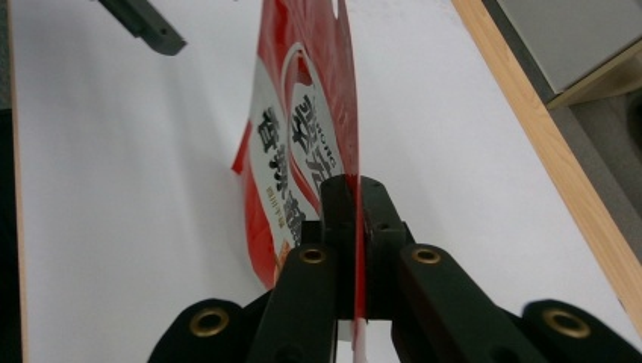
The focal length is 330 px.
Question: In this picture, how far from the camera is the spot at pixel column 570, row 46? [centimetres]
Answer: About 121.9 centimetres.

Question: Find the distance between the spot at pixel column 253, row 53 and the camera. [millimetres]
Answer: I'd say 339 millimetres.

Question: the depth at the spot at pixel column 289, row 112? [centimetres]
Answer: Around 16.1 centimetres.

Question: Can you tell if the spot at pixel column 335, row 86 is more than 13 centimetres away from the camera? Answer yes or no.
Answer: No.

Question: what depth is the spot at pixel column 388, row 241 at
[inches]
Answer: The depth is 3.1 inches.

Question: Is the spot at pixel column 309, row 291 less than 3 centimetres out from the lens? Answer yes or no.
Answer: No.

